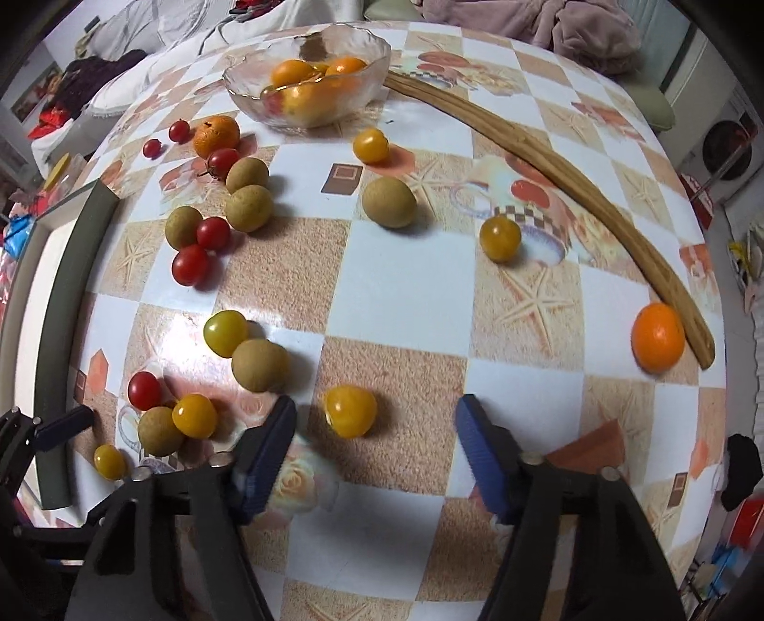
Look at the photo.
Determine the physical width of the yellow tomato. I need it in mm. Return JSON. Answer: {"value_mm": 22}
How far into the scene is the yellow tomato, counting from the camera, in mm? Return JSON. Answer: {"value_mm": 108}
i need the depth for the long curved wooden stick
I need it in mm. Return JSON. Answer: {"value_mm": 146}
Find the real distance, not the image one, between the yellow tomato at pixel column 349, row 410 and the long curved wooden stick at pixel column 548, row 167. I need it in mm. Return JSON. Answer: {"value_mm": 187}
